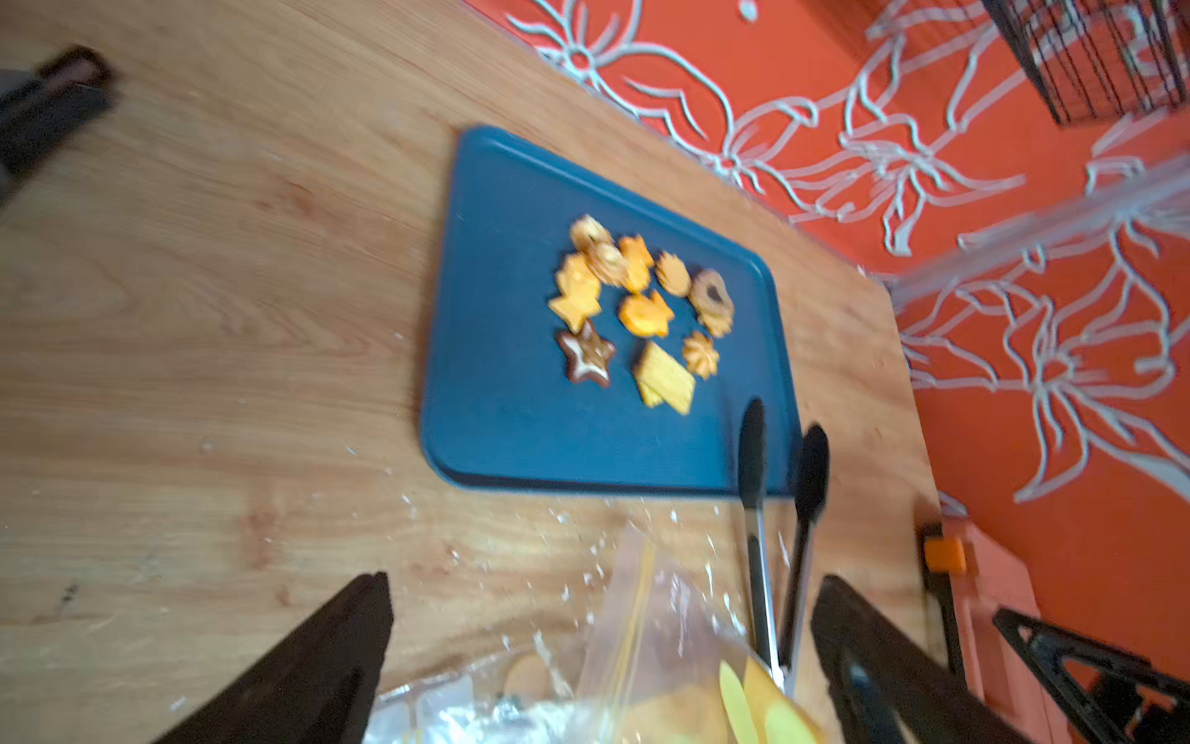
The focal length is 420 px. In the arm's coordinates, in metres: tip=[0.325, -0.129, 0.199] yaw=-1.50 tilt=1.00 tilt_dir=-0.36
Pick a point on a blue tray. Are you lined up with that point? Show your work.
Blue tray: at (518, 429)
Going straight down, the gripper lands at: (430, 570)
Error right in the picture ≈ 0.044 m
Error up in the picture ≈ 0.080 m
Picture right, in the arm's axes = (cos(yaw), sin(yaw)) = (cos(-1.50), sin(-1.50)) = (0.071, -0.997)
Picture up, in the arm's axes = (-sin(yaw), cos(yaw)) = (0.997, 0.071)
Move = error right × picture right + error up × picture up = 0.044 × (0.071, -0.997) + 0.080 × (0.997, 0.071) = (0.083, -0.038) m
Goal = tip + move = (0.325, -0.129) + (0.083, -0.038) = (0.408, -0.167) m
Distance to move = √(0.083² + (-0.038)²) = 0.091 m
Lined up (within 0.02 m)? 0.091 ≥ 0.02, so no
